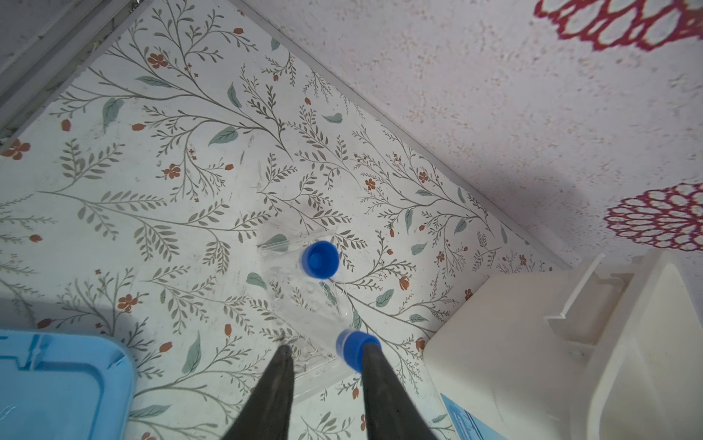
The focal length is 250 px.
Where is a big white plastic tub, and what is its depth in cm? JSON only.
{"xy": [565, 355], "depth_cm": 19.2}
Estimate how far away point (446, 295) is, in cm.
34.4
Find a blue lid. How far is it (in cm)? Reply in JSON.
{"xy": [67, 376], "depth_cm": 18.4}
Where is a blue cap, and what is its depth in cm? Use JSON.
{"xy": [313, 252], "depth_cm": 10.9}
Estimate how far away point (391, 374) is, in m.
0.07
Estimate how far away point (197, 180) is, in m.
0.24
